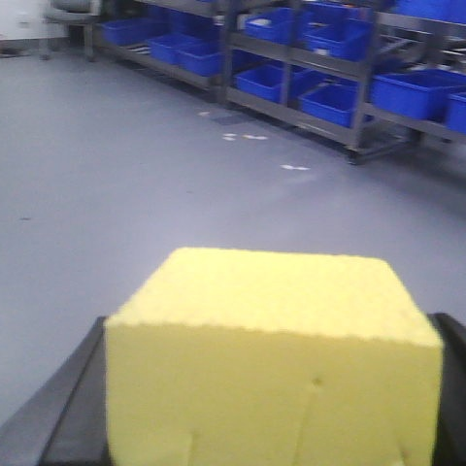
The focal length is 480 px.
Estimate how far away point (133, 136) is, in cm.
308.3
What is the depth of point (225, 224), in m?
2.177
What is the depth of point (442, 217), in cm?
240.4
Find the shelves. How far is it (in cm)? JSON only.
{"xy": [349, 58], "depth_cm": 305.6}
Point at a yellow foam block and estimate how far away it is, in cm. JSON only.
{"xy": [272, 349], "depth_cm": 7.7}
